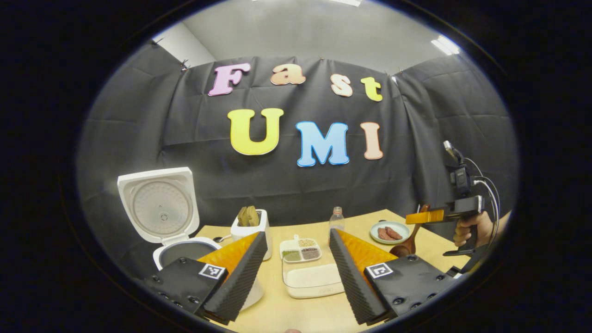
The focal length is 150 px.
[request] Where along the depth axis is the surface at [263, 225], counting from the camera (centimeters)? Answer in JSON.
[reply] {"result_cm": 53.4}
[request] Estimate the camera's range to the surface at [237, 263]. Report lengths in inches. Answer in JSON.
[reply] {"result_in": 3.1}
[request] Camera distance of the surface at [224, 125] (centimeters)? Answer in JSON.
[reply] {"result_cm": 84.0}
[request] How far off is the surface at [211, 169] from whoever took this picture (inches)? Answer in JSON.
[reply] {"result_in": 33.0}
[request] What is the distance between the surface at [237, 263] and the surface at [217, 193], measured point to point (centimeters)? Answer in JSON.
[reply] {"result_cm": 91.7}
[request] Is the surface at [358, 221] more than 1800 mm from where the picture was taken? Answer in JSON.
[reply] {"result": false}
